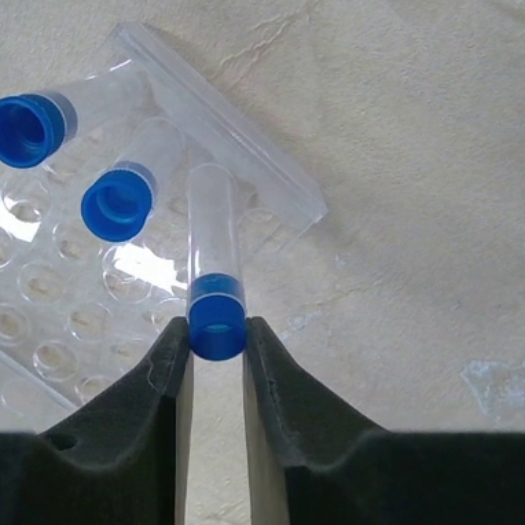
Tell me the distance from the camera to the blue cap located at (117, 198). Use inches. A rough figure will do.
Roughly 5 inches
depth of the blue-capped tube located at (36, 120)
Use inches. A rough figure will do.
Roughly 4 inches
